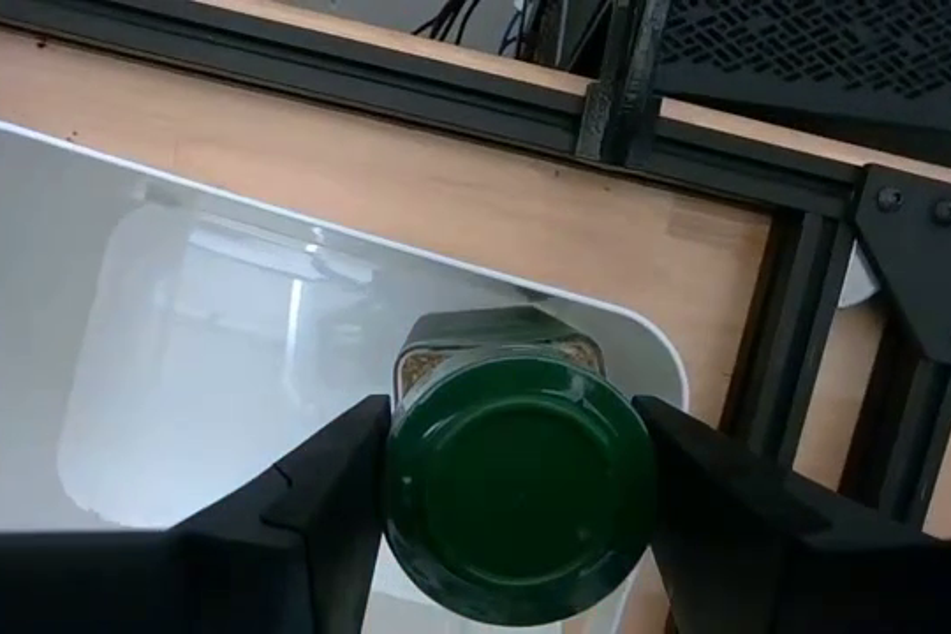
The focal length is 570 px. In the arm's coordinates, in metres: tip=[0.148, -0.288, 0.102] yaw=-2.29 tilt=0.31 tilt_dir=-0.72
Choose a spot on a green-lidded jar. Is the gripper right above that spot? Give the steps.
Green-lidded jar: at (520, 465)
Going straight down, the gripper lands at: (514, 416)
Gap right in the image ≈ -0.002 m
Gap up in the image ≈ -0.001 m
Image right, in the arm's axes = (cos(yaw), sin(yaw)) = (cos(-2.29), sin(-2.29)) = (-0.659, -0.752)
Image up, in the arm's axes = (-sin(yaw), cos(yaw)) = (0.752, -0.659)
Move = gap right × image right + gap up × image up = -0.002 × (-0.659, -0.752) + (-0.001) × (0.752, -0.659) = (0.001, 0.002) m
New position = tip + move = (0.148, -0.288) + (0.001, 0.002) = (0.149, -0.286) m
Length of the move = √(0.001² + 0.002²) = 0.002 m
Lined up (within 0.02 m)? 0.002 < 0.02, so yes
